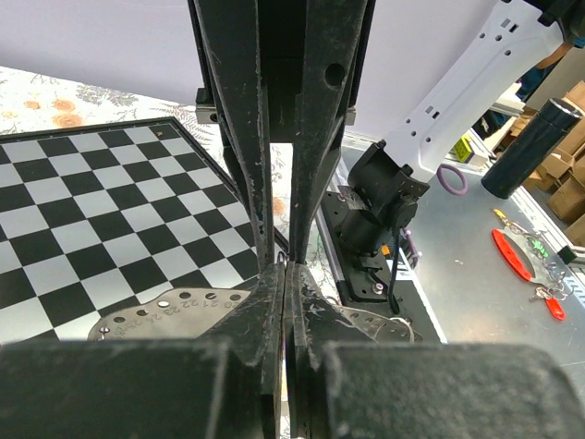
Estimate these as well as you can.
Question: How far off is the spot at [543, 54] from whoever took this picture in inches? Number only.
Answer: 15

Question: Find the depth of the spot at [273, 349]. (Unit: inches) Number only.
Answer: 3

Question: I'd like the distance from the camera to the spot at [201, 29]. (Unit: inches) Number only.
Answer: 5

Question: Looking at this photo, is the spot at [70, 150] or the spot at [51, 95] farther from where the picture was taken?
Answer: spot at [51, 95]

Question: What's the camera depth reading for the spot at [572, 33] in inches? Number only.
Answer: 14

